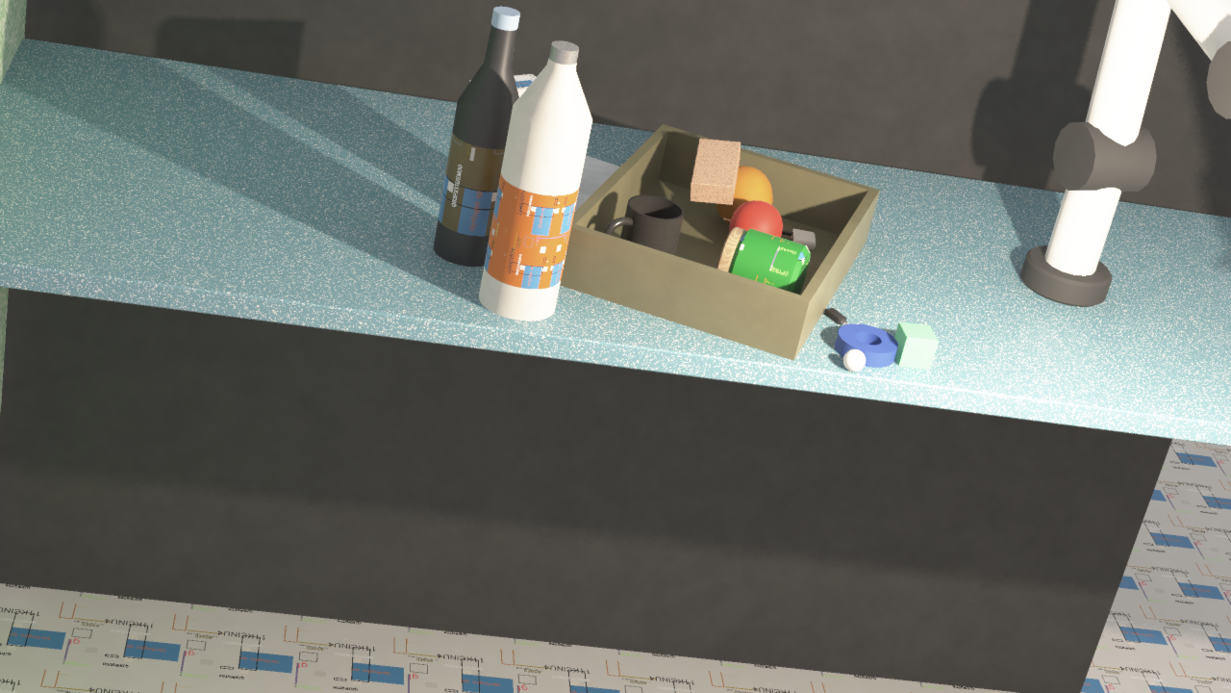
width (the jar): 0.2ft
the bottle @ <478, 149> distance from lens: 7.7ft
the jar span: 0.3ft
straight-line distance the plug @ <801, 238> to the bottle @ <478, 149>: 1.6ft
